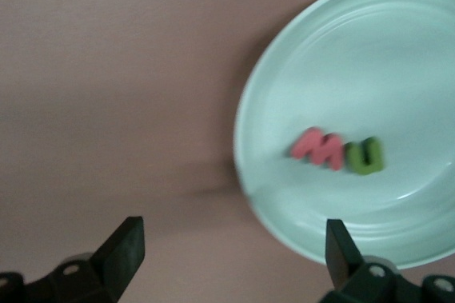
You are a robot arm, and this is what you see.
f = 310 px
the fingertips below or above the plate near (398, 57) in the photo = below
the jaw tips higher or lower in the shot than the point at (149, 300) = higher
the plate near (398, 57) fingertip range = 140 millimetres
